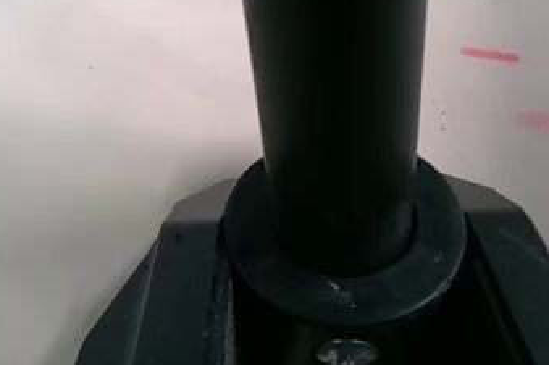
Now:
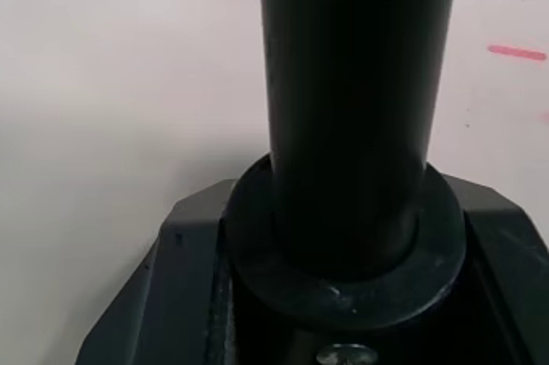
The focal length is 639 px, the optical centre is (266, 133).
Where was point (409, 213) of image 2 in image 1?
on the gripper
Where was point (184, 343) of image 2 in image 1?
on the gripper
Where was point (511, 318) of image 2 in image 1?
on the gripper
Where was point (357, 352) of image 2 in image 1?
on the gripper
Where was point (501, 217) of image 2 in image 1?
on the gripper
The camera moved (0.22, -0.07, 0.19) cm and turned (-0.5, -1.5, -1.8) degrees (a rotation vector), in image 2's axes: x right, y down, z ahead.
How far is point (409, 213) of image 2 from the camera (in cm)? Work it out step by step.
In image 1: it moves with the camera, so can't triangulate
Depth by eye: about 6.7 cm
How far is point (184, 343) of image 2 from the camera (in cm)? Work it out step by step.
In image 1: it moves with the camera, so can't triangulate
Depth by eye: about 5.9 cm
